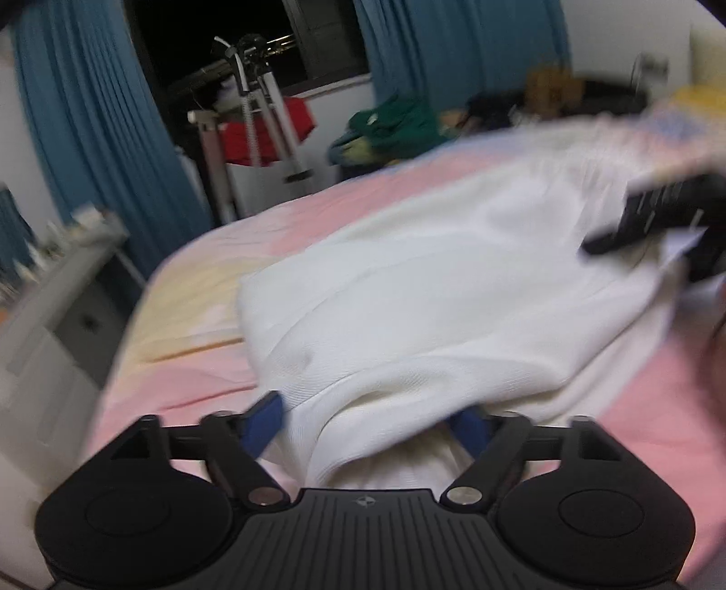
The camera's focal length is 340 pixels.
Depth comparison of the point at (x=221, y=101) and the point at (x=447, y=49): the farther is the point at (x=221, y=101).
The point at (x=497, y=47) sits 4.9 feet from the camera.
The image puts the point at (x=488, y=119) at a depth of 4.4 feet.
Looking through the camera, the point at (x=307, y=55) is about 5.0 feet away.
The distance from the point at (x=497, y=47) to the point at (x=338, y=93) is 3.5 feet.
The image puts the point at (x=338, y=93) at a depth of 5.2 feet.
